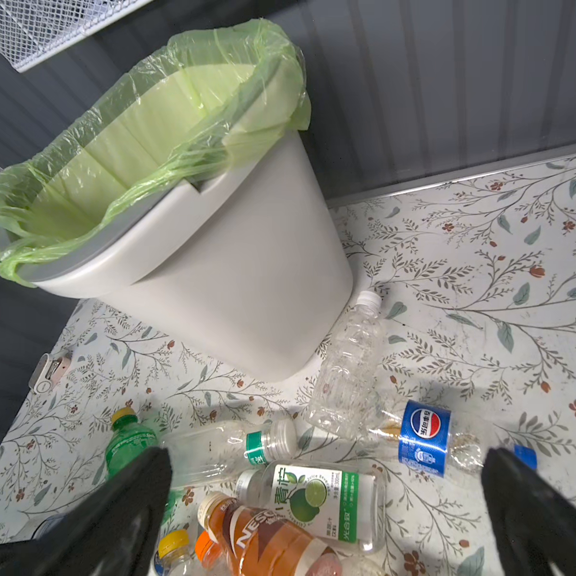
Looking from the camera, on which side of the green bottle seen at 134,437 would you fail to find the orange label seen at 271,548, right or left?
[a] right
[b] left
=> [b]
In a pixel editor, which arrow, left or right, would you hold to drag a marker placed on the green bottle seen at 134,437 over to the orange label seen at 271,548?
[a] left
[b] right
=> [b]
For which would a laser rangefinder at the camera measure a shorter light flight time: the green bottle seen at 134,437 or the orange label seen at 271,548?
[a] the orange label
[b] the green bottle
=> [a]
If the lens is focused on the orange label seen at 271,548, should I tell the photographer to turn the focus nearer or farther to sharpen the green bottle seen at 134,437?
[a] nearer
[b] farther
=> [b]
